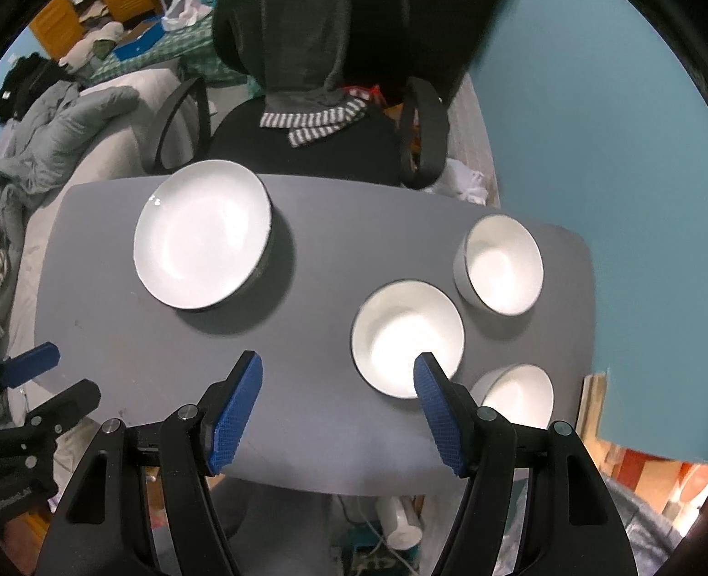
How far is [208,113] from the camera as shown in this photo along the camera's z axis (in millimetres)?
539

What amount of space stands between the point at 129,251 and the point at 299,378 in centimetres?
28.7

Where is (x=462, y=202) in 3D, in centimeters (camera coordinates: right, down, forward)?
(14.3, -11.1, 34.0)

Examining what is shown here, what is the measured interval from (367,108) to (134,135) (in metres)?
0.78

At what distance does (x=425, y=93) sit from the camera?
443 mm

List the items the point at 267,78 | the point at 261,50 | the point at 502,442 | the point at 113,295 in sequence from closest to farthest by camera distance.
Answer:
the point at 502,442
the point at 113,295
the point at 261,50
the point at 267,78

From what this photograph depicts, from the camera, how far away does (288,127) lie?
569 mm

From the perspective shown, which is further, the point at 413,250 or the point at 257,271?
the point at 413,250

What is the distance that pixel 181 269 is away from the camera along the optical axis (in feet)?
0.92

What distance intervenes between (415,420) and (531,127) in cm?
64.8

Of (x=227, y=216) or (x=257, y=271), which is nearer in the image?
(x=257, y=271)

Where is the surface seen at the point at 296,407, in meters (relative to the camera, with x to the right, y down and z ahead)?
(-0.061, 0.130, 0.285)

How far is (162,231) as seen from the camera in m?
0.28

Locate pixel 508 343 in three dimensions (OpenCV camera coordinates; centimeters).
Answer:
(19.7, 6.9, 31.5)

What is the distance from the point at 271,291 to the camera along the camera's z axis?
30.2 centimetres

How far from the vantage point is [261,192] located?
10.64 inches

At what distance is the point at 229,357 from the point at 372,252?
20.1 centimetres

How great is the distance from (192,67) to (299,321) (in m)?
1.52

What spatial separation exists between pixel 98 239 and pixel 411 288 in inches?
17.51

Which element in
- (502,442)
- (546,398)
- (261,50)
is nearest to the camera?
(502,442)

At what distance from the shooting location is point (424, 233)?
328 mm

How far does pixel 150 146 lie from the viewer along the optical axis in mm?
392

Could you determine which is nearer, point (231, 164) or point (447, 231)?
point (231, 164)
